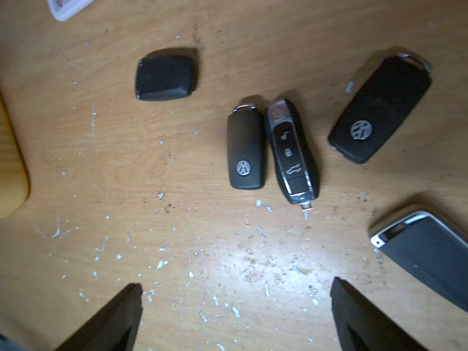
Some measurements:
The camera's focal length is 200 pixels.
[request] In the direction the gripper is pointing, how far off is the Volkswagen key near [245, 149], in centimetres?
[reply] about 9.9 centimetres
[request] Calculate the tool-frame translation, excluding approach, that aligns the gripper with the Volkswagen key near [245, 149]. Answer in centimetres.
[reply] right 1.0 centimetres, up 3.2 centimetres
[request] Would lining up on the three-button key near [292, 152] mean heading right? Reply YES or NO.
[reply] YES
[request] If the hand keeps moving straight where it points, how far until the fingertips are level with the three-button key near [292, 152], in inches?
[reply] about 3.2 inches
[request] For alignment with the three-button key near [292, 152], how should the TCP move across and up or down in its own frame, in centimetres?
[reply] right 4.4 centimetres, up 3.6 centimetres
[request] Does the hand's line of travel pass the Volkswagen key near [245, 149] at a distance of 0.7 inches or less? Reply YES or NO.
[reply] NO
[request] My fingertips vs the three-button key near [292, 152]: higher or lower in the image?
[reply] lower
